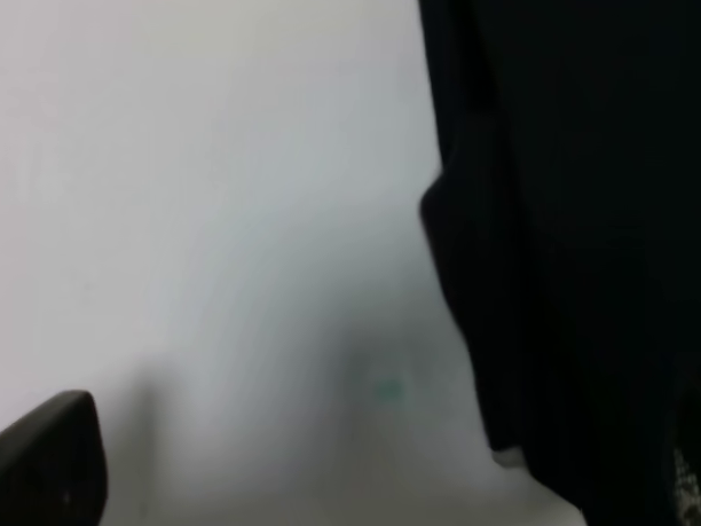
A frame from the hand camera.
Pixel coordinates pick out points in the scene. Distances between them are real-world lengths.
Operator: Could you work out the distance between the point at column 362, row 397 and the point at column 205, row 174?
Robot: 3.0 inches.
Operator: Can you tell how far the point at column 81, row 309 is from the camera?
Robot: 6.6 inches.
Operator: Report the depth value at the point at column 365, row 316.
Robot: 7.8 inches.
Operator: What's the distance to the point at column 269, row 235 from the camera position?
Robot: 7.4 inches.
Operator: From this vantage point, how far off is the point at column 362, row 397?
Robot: 7.9 inches.
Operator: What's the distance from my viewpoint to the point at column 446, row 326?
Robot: 8.3 inches.
